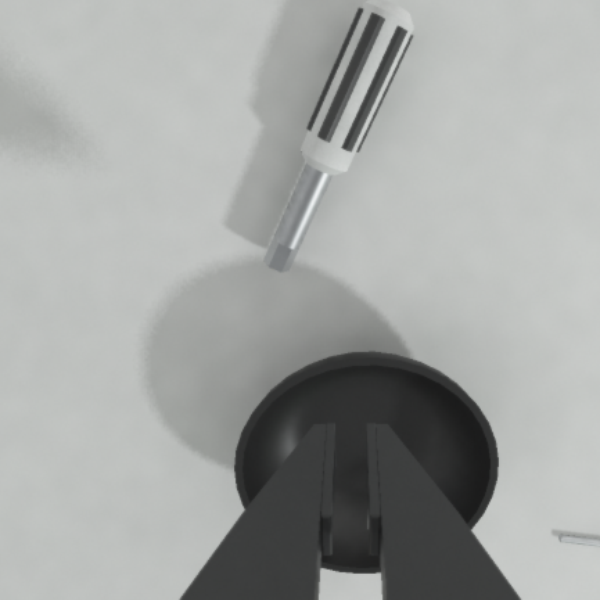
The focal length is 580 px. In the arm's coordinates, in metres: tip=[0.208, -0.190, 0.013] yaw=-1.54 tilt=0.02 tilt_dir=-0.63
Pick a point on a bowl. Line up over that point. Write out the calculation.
Bowl: pixel (356, 402)
Where the gripper would land: (349, 319)
Gap right in the picture ~ 0.003 m
Gap up in the picture ~ -0.034 m
Picture right, in the arm's axes = (cos(yaw), sin(yaw)) = (cos(-1.54), sin(-1.54)) = (0.031, -1.000)
Picture up, in the arm's axes = (-sin(yaw), cos(yaw)) = (1.000, 0.031)
Move = gap right * picture right + gap up * picture up = 0.003 * (0.031, -1.000) + (-0.034) * (1.000, 0.031) = (-0.034, -0.004) m
Target = tip + move = (0.208, -0.190) + (-0.034, -0.004) = (0.174, -0.194) m
Distance to move = sqrt((-0.034)**2 + (-0.004)**2) = 0.034 m
Already lined up (within 0.02 m)? 0.034 >= 0.02, so no
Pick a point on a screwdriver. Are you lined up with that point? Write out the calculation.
Screwdriver: pixel (342, 115)
Where the gripper would land: (349, 319)
Gap right in the picture ~ -0.003 m
Gap up in the picture ~ 0.078 m
Picture right, in the arm's axes = (cos(yaw), sin(yaw)) = (cos(-1.54), sin(-1.54)) = (0.031, -1.000)
Picture up, in the arm's axes = (-sin(yaw), cos(yaw)) = (1.000, 0.031)
Move = gap right * picture right + gap up * picture up = -0.003 * (0.031, -1.000) + 0.078 * (1.000, 0.031) = (0.078, 0.005) m
Target = tip + move = (0.208, -0.190) + (0.078, 0.005) = (0.286, -0.185) m
Distance to move = sqrt(0.078**2 + 0.005**2) = 0.078 m
Lined up (within 0.02 m)? 0.078 >= 0.02, so no
